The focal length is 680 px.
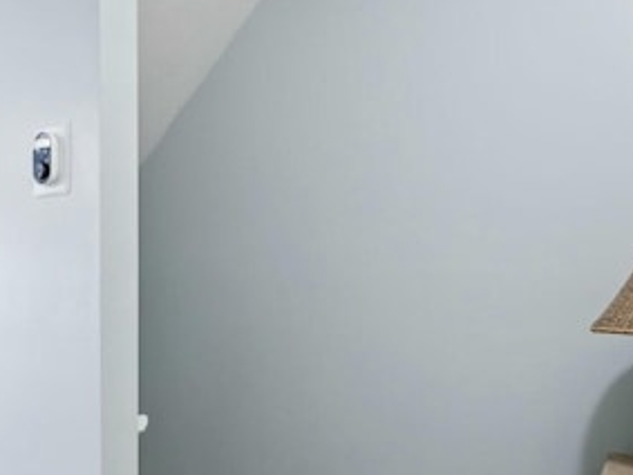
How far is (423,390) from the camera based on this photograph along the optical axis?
6.95ft

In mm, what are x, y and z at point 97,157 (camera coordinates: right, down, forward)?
(-455, -163, 1376)

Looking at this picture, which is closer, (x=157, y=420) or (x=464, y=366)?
(x=464, y=366)

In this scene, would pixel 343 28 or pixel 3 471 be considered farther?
pixel 343 28

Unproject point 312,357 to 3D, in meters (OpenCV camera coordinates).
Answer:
(-0.02, 0.41, 2.30)

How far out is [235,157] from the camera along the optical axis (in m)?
2.50

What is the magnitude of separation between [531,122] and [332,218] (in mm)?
652

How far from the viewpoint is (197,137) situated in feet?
8.55

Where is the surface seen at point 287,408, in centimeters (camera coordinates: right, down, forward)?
(-11, 60, 234)

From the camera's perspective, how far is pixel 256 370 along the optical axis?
2.42m

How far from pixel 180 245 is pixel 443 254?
105 cm

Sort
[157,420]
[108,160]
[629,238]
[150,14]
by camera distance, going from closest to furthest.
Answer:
[108,160]
[629,238]
[150,14]
[157,420]

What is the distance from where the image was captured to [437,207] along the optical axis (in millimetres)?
2132

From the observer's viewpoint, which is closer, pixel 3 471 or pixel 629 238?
pixel 3 471

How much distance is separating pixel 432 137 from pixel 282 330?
2.63 ft

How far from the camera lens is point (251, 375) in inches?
95.9

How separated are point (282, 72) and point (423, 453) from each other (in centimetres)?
134

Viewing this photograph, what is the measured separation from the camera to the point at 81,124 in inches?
55.4

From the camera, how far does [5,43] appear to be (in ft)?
5.07

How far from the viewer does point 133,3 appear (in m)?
1.50

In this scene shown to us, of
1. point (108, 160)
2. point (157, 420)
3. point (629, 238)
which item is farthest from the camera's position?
point (157, 420)

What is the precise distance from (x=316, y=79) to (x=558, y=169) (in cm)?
81

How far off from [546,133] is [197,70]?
1.24m
